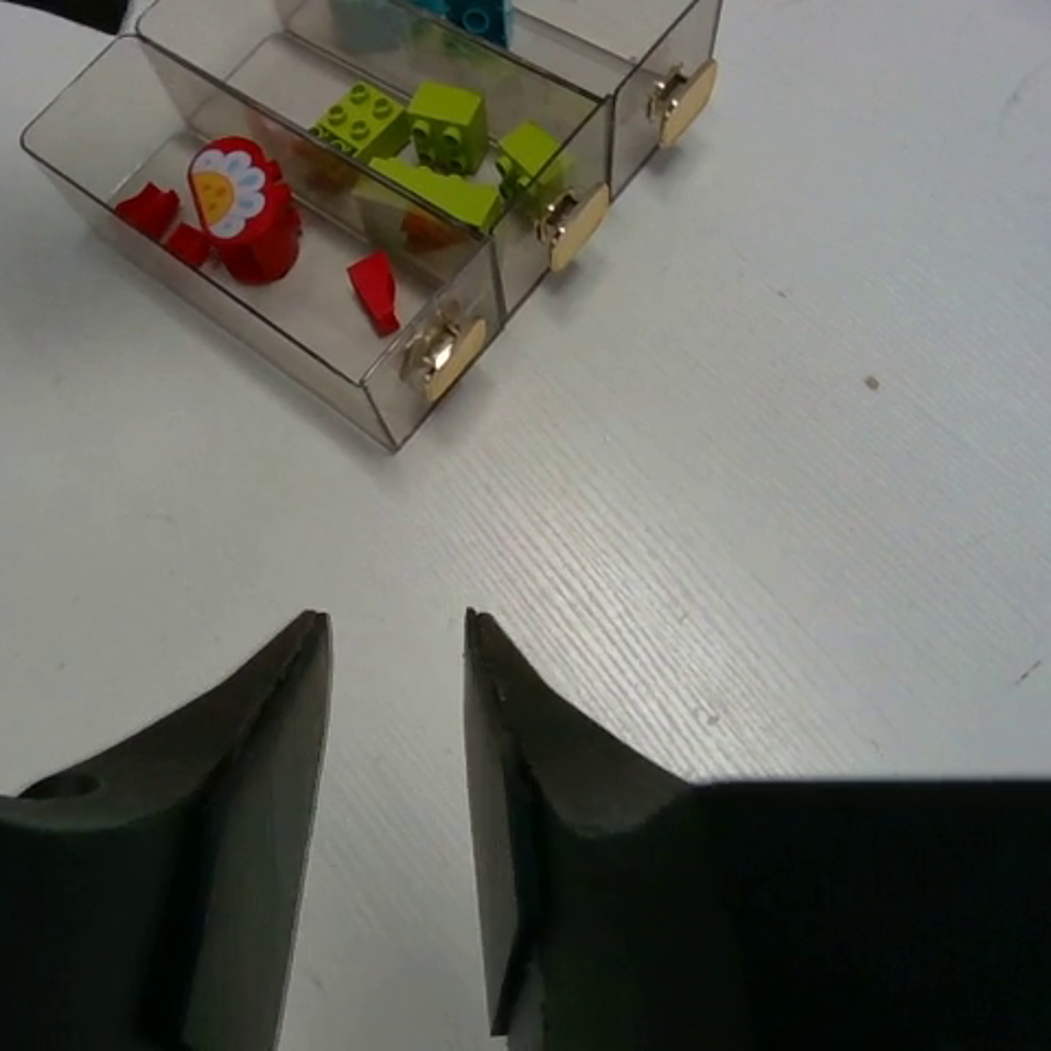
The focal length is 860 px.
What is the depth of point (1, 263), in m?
0.454
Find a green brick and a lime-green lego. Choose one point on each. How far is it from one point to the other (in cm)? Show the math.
Green brick: pixel (471, 202), depth ~ 37.6 cm
Lime-green lego: pixel (447, 114), depth ~ 39.3 cm
Difference across the image ~ 4.8 cm
Depth difference = 39.3 - 37.6 = 1.7 cm
Distance = sqrt(difference across the image**2 + depth difference**2) = sqrt(4.8**2 + 1.7**2) = 5.1 cm
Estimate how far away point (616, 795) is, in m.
0.076
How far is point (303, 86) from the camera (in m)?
0.458
